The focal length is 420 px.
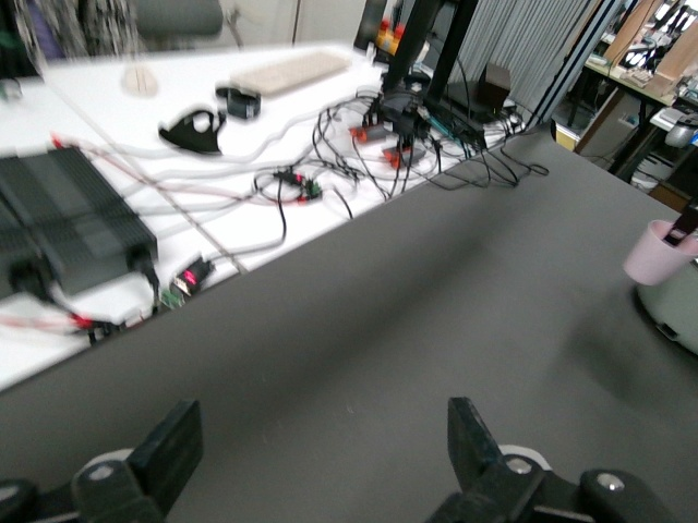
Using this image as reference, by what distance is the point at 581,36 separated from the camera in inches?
47.64

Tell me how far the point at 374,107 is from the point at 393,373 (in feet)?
2.343

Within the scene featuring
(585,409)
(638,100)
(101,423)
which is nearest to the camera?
(101,423)

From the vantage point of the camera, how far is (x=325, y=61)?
4.224ft

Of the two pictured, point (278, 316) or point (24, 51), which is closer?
point (278, 316)

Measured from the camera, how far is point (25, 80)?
0.818 m

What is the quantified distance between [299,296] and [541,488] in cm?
53.4

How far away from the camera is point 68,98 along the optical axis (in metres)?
0.815

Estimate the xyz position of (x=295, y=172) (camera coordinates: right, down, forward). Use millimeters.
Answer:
(-113, -184, 830)

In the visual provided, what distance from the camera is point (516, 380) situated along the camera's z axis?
615mm

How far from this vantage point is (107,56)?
3.967ft

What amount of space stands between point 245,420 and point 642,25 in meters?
2.950

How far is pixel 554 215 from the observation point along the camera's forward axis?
1.002 m

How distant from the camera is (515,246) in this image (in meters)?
0.860

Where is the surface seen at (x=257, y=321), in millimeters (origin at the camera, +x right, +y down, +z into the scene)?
(-127, 75, 567)

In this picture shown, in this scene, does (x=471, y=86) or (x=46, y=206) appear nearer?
(x=46, y=206)

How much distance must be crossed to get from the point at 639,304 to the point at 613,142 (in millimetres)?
2356

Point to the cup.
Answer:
(658, 253)
